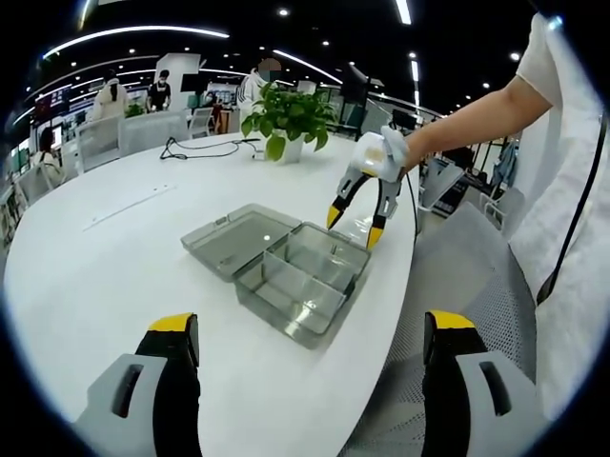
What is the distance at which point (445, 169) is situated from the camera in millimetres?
1278

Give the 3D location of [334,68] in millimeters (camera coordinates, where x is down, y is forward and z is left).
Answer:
(-4241, 4082, -655)

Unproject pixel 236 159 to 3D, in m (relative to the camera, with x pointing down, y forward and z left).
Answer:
(-0.254, 0.689, 0.272)

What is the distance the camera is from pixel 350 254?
29.8cm

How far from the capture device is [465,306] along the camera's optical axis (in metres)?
0.185

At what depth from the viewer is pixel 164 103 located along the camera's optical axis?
8.119 feet

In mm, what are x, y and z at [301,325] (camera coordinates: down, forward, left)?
(91, 171, 7)

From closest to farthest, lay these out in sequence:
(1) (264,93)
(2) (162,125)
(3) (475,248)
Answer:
(3) (475,248) → (1) (264,93) → (2) (162,125)

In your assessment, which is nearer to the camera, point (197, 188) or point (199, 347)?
point (199, 347)

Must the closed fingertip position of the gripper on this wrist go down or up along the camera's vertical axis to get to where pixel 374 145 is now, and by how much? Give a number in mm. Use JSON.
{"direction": "up", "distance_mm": 169}

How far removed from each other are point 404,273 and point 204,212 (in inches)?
15.83

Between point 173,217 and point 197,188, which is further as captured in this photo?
point 197,188

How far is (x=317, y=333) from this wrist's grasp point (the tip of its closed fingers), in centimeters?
6.3

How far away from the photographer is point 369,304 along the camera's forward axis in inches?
10.18

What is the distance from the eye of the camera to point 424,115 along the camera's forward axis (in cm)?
434.5

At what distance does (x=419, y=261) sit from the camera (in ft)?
1.144

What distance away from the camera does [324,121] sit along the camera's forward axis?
0.633 metres

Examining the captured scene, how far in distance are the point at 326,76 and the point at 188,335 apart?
20.206 feet

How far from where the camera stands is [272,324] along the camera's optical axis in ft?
0.680

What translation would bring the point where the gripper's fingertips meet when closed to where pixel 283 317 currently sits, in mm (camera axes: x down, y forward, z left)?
(28, 62, 28)

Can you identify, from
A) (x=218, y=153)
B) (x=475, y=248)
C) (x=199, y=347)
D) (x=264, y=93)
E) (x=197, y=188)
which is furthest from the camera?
(x=218, y=153)

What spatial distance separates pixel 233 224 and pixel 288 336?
0.201m

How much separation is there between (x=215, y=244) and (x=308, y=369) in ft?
0.676

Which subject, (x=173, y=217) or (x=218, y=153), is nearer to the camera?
(x=173, y=217)

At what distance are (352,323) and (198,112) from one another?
2980 millimetres

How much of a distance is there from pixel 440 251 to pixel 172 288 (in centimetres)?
43.3

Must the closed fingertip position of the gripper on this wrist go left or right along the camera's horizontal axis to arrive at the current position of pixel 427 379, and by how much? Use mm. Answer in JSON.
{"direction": "right", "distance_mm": 52}
